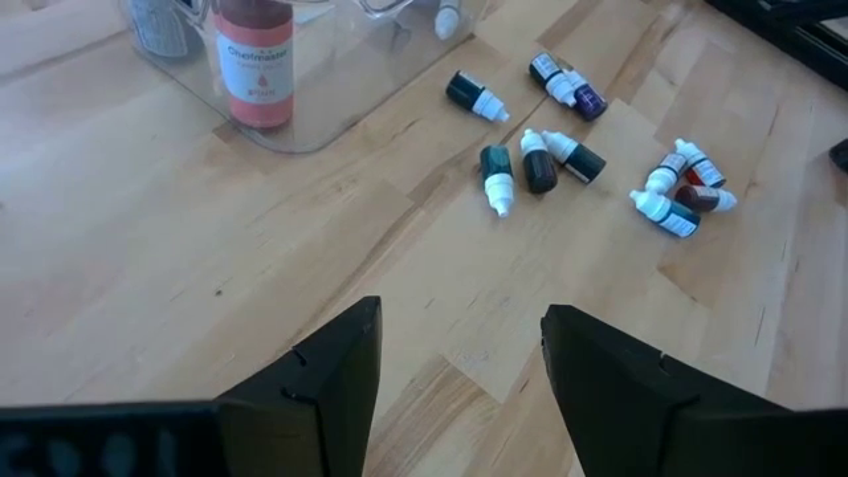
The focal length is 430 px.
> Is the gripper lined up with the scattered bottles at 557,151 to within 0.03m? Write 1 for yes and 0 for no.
0
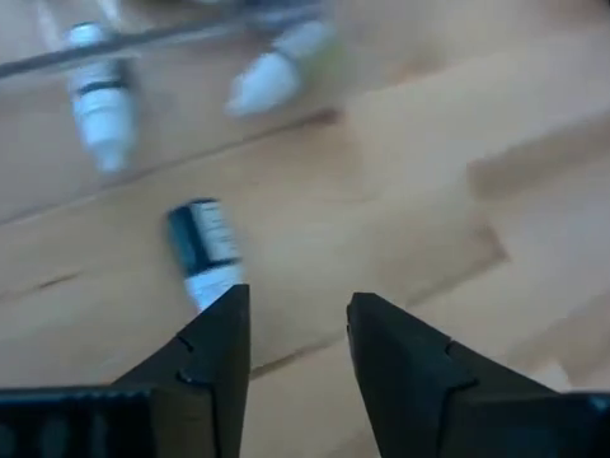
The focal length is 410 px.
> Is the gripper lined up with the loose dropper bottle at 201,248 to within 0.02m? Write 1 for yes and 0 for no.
0
